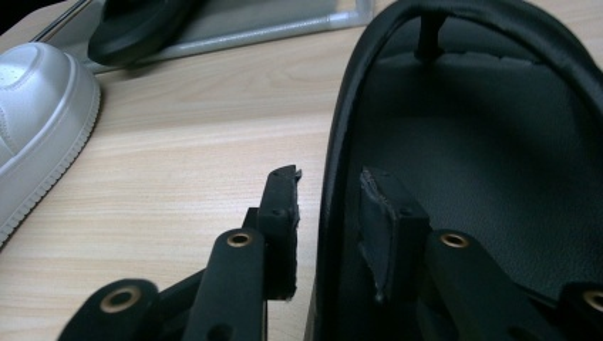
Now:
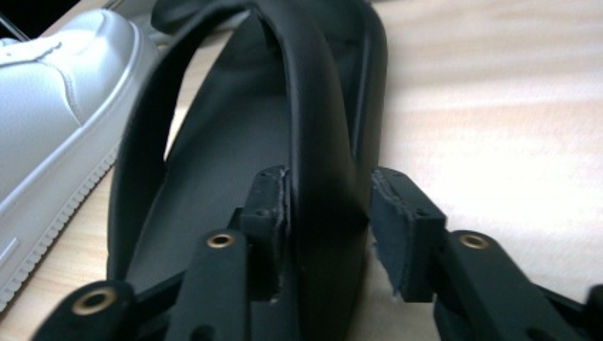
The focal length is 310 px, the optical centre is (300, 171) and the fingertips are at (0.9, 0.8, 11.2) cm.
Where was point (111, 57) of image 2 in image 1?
[46, 89]
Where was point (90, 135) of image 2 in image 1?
[24, 164]
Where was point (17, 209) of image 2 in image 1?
out of view
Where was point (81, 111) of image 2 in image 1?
[14, 142]
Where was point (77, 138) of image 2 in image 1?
[10, 167]
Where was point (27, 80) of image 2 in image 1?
out of view
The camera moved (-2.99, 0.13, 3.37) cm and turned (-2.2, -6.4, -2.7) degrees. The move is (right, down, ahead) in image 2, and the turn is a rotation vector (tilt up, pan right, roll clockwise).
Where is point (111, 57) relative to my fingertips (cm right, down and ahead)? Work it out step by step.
Match in image 1: (46, 89)
Lens distortion: small
With the camera's turn undone = (46, 89) rotated by (2.2, 6.4, 2.7) degrees = (101, 73)
Disparity in y = 73 - 57 = 16 px
Pixels from centre = 73 - 171 = -98 px
Depth = (focal length · move down - pixels from centre · move ahead) / disparity = (310 · 0.13 - (-98) · 3.37) / 16 = (40.3 - (-330.26)) / 16 = 370.56 / 16 = 23.2 cm
Right of the camera ≈ -14.3 cm
Down from the camera ≈ -8.6 cm
Offset = (right, down, depth) - fingertips = (-14.3, -8.6, 23.2) - (0.9, 0.8, 11.2) = (-15.2, -9.4, 12.0) cm
Between the fingers? no
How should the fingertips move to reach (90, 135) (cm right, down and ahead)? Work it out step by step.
Match in image 1: (24, 164)
Lens distortion: small
With the camera's turn undone = (24, 164) rotated by (2.2, 6.4, 2.7) degrees = (81, 142)
Disparity in x = 81 - 90 = -9 px, too small to triangulate
Estimated depth ≈ 20.0 cm
Right of the camera ≈ -13.7 cm
Down from the camera ≈ -2.3 cm
Offset = (right, down, depth) - fingertips = (-13.7, -2.3, 20.0) - (0.9, 0.8, 11.2) = (-14.6, -3.1, 8.8) cm
Between the fingers? no
